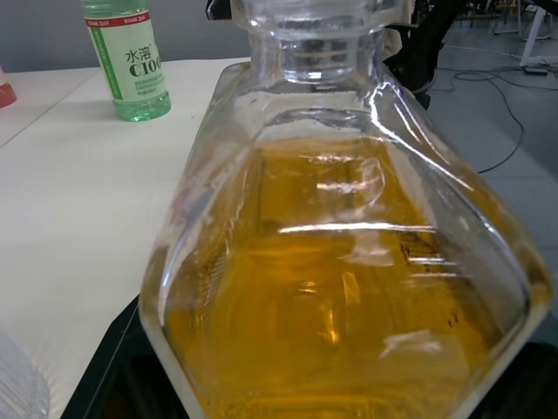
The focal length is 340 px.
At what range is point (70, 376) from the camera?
15.0 centimetres

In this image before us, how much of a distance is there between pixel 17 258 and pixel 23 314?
0.050m

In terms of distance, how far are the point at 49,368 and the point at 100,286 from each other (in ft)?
0.153

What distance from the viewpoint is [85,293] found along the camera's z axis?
0.611 feet

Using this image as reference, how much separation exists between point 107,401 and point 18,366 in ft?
0.368

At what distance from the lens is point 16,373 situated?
0.126m

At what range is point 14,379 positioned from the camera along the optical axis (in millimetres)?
123

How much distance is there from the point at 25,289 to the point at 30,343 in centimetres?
4.0

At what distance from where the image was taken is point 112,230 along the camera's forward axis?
225mm

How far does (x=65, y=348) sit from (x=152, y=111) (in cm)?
27.4

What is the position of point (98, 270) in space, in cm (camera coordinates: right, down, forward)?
(-10.5, 3.6, 19.9)

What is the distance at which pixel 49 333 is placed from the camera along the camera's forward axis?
0.550 feet

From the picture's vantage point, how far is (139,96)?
35.8 cm

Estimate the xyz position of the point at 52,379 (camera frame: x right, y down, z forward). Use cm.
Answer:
(-10.0, 7.5, 15.0)

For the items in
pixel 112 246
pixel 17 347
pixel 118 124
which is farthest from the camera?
pixel 118 124

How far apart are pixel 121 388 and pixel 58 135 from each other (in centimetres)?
36.9

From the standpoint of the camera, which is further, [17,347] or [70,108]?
[70,108]

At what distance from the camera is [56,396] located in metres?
0.144

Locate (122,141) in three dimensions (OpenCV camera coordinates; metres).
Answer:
(-0.151, -0.065, 0.331)

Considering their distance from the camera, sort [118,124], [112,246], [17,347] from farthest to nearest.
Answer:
1. [118,124]
2. [112,246]
3. [17,347]

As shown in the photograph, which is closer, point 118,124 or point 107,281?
point 107,281

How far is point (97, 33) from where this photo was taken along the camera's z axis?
1.066ft
